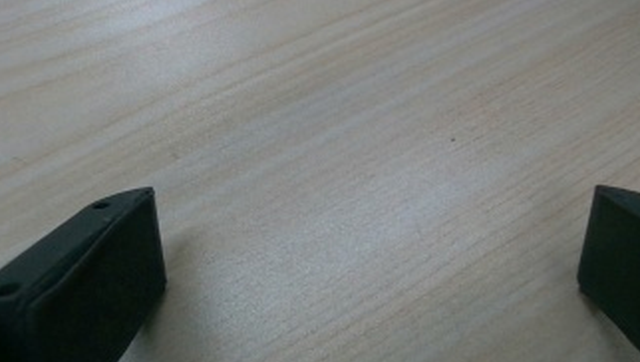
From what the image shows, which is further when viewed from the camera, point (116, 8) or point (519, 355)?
point (116, 8)

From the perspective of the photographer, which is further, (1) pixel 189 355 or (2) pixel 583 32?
(2) pixel 583 32

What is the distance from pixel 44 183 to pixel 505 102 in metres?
0.14

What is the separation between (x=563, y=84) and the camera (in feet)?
0.44

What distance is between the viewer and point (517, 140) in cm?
12.5

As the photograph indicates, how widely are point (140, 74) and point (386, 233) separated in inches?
3.53

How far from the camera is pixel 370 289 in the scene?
0.355ft

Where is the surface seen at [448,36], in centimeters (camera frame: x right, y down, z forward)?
(4.3, -4.8, 14.1)

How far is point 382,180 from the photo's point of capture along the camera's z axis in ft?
0.40

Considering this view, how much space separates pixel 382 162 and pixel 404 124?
0.01 meters

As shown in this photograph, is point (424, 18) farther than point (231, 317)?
Yes

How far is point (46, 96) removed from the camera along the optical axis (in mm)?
128

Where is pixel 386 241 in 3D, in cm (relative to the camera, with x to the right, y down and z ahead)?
(1.8, 1.6, 11.3)

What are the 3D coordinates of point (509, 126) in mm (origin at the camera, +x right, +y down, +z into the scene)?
(57, -16, 127)

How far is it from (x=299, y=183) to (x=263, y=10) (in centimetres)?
6.2

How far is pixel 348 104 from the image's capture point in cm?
13.1

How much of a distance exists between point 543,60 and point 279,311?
0.373ft

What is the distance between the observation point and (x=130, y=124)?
0.13 metres

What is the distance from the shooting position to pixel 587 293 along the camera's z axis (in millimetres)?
99

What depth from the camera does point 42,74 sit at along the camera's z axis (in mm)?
132

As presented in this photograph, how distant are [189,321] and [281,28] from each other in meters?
0.09
